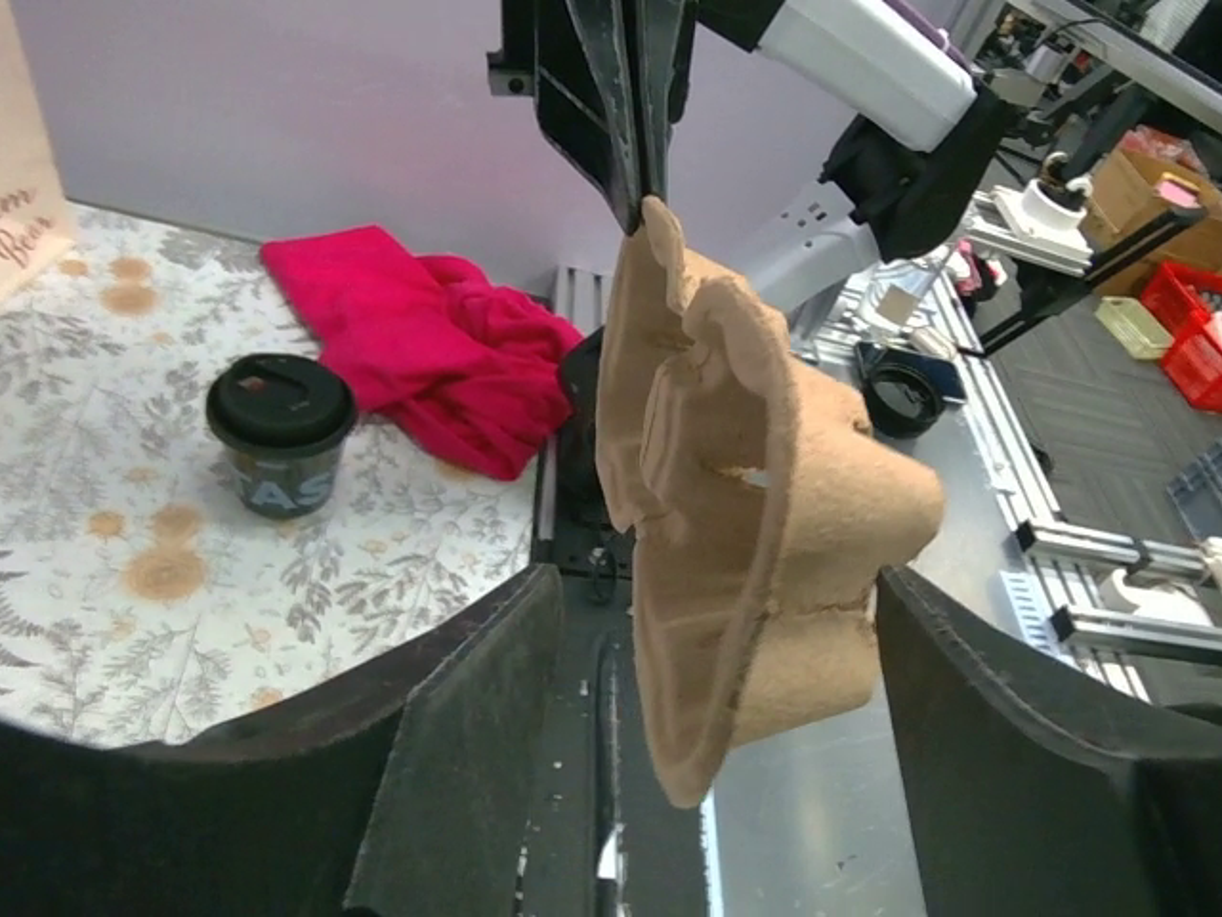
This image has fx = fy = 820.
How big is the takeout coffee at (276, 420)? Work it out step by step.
Physical size ≈ 11.1 cm
Edge pixels: (248, 507), (298, 356)
Size in pixels = √((298 - 248)² + (507 - 356)²) = 159 px
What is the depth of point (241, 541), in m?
0.571
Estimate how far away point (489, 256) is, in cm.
90.4
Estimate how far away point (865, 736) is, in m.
0.650
